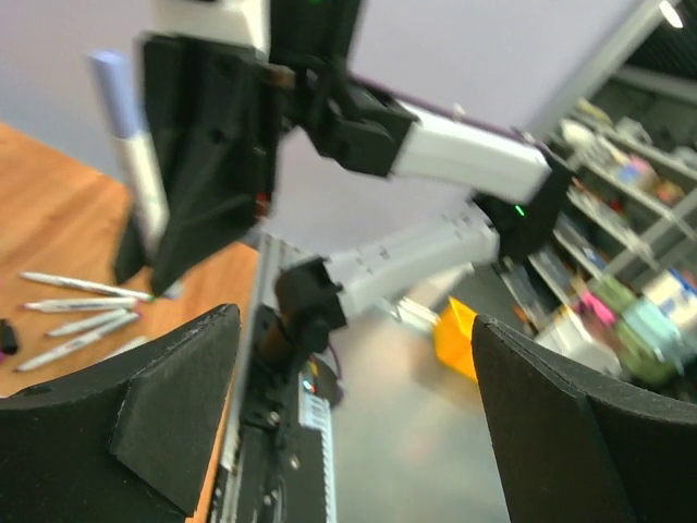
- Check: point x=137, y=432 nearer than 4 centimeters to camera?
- No
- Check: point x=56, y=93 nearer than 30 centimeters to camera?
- No
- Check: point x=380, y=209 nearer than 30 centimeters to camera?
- No
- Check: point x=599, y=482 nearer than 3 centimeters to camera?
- No
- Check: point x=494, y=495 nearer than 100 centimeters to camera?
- Yes
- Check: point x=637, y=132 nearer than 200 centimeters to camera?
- No
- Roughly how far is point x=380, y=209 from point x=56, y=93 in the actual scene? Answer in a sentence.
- The Euclidean distance from point x=380, y=209 to point x=56, y=93 measures 53.8 centimeters.
